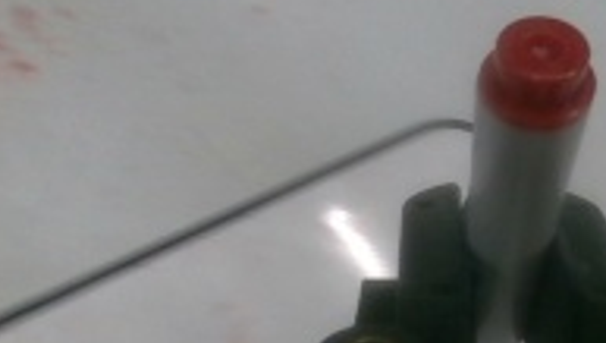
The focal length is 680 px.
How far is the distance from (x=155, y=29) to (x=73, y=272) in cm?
9.1

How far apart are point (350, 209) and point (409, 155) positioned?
0.028 m

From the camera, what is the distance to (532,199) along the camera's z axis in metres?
0.078

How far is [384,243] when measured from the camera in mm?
184

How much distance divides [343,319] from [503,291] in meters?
0.086

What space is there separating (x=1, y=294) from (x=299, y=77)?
10.5 centimetres

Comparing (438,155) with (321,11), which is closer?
(438,155)

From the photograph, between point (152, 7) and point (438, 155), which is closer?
point (438, 155)

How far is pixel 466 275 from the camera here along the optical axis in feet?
0.268

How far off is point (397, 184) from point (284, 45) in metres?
0.068

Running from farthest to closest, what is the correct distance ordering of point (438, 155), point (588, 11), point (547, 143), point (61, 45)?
point (588, 11), point (61, 45), point (438, 155), point (547, 143)

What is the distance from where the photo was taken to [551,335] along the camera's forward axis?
0.082 meters

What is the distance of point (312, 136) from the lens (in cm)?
21.2

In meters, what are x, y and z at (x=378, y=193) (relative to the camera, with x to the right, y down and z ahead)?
(0.022, 0.006, 0.195)

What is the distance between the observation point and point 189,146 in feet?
0.682

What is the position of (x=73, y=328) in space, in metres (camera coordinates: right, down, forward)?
(-0.052, 0.037, 0.169)

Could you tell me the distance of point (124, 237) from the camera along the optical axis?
0.618ft

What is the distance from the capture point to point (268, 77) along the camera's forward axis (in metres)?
0.227

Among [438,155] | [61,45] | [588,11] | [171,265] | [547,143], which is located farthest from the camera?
[588,11]

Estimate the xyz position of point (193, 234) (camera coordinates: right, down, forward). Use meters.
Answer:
(-0.028, 0.017, 0.188)

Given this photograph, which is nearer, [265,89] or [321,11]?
[265,89]

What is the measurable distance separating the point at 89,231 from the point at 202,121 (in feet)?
0.153

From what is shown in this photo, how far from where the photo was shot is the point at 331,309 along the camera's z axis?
0.563 feet
